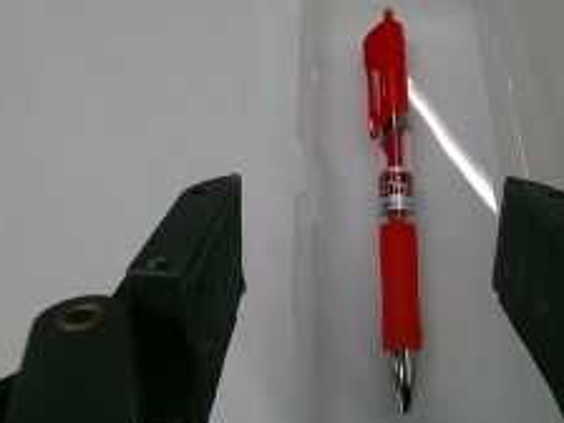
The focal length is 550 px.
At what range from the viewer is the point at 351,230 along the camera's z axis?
7.23 inches

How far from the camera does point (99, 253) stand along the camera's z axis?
0.196 metres

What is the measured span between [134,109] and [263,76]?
0.053m

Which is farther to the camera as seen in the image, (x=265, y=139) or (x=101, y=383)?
(x=265, y=139)

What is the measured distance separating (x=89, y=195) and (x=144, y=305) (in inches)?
5.75

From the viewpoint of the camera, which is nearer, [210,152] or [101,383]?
[101,383]

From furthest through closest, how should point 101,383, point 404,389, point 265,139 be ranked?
point 265,139
point 404,389
point 101,383

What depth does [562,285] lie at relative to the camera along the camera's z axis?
0.077 m

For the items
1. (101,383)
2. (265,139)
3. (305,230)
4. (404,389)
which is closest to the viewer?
(101,383)

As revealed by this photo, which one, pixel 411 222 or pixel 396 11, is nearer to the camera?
pixel 411 222

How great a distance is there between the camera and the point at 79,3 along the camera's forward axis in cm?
25.6

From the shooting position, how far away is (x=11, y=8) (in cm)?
26.1

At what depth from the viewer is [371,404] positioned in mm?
159

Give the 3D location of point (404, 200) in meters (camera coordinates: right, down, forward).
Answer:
(0.039, -0.004, 0.172)

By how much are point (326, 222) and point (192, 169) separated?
0.180ft

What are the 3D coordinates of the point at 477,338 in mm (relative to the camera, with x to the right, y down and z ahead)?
(58, 38, 162)

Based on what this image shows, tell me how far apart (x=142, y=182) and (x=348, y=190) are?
76 millimetres

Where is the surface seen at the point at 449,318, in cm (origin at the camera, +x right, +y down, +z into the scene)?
(5.1, 3.2, 16.6)

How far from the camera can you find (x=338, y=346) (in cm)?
16.8

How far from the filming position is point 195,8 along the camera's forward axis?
243 millimetres

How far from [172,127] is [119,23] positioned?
67mm

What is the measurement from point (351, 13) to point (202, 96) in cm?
7.2

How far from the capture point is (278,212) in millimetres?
192
